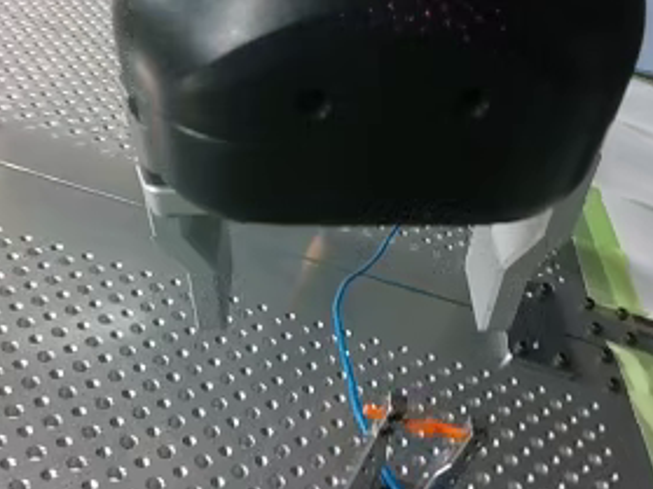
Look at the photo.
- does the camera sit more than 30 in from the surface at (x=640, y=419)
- no
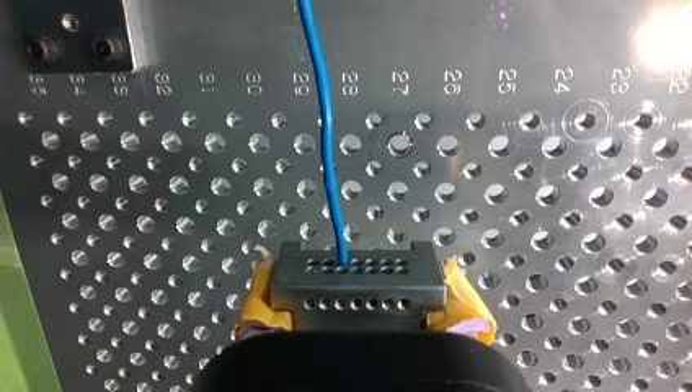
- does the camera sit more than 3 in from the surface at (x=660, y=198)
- yes
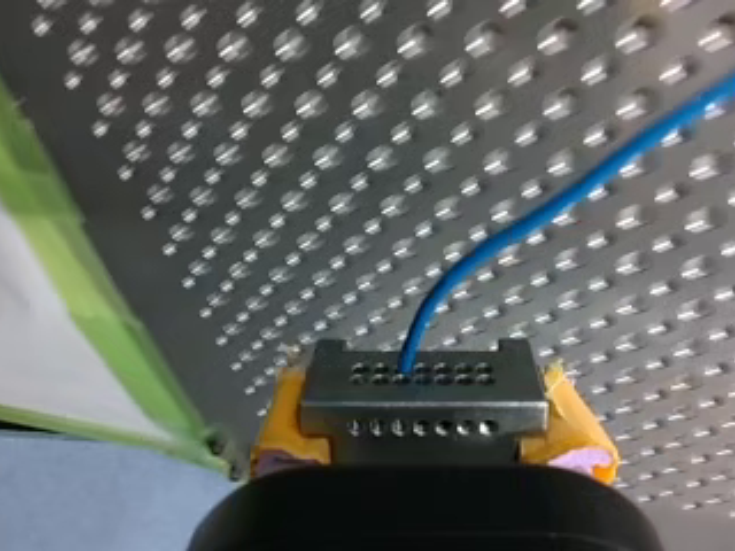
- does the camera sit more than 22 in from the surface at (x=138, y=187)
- no
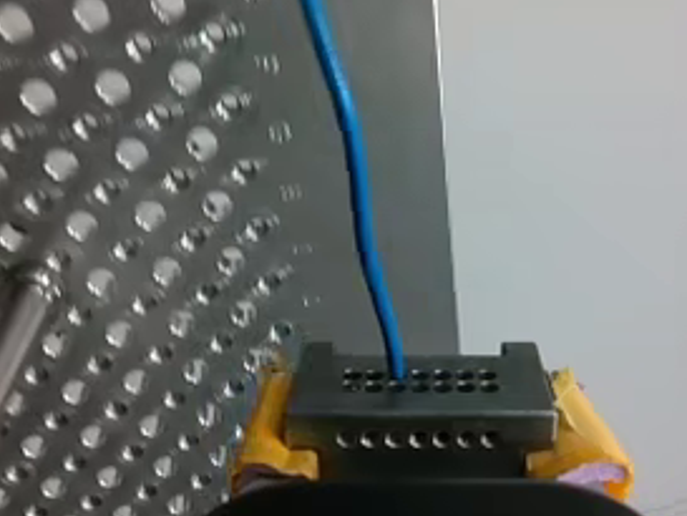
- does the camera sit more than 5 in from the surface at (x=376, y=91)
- yes
